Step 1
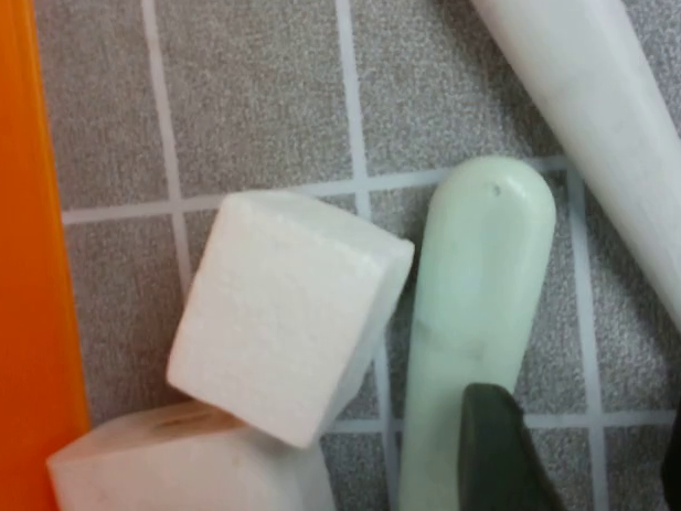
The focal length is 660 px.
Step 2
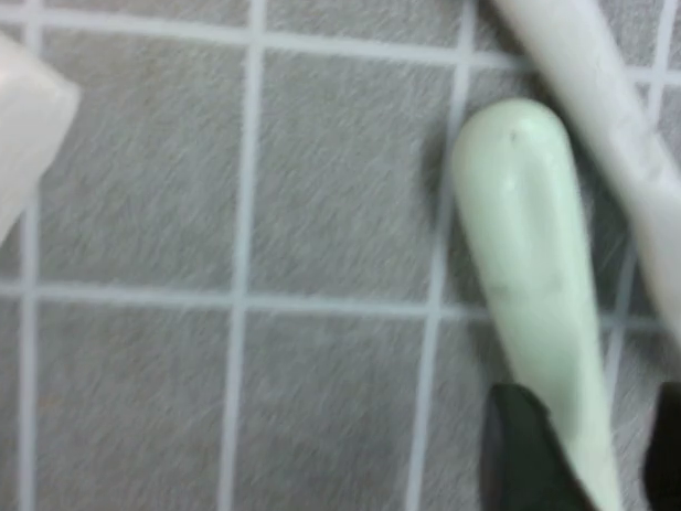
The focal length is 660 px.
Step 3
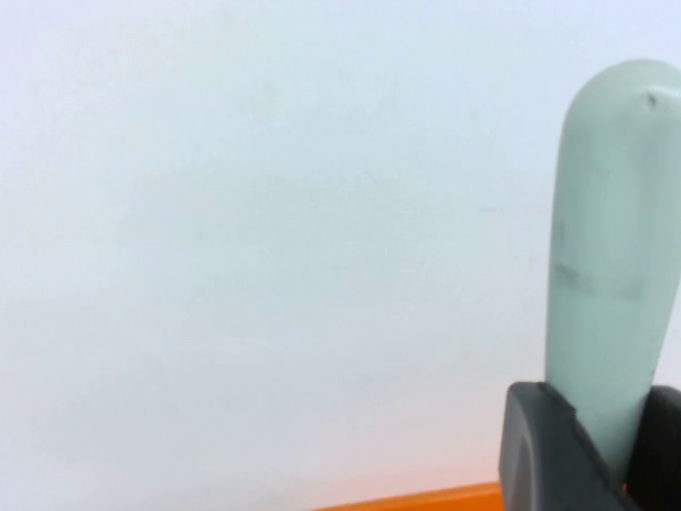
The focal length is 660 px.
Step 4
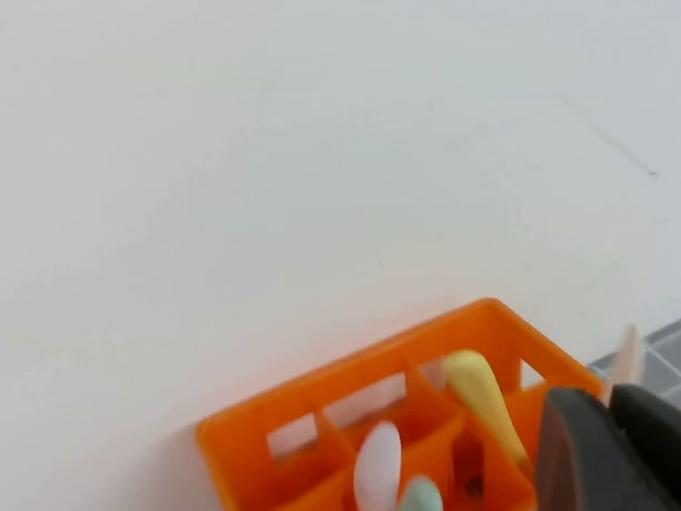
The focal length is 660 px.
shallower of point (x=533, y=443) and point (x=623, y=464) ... point (x=623, y=464)
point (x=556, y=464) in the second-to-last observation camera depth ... 84 mm
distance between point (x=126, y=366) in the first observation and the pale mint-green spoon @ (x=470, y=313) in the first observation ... 81 mm
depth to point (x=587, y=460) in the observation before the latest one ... 85 mm
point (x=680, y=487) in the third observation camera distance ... 97 mm
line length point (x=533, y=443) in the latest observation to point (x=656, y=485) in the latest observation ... 449 mm
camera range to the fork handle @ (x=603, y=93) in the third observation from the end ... 128 mm
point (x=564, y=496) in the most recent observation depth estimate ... 94 mm
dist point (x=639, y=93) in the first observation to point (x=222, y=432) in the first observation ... 93 mm
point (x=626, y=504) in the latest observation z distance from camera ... 75 mm
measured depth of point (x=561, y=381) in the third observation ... 110 mm
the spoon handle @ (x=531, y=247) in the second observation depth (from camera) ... 124 mm
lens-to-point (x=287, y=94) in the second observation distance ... 137 mm
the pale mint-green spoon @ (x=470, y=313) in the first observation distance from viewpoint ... 127 mm
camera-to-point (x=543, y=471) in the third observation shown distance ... 82 mm
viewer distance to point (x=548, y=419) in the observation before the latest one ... 95 mm
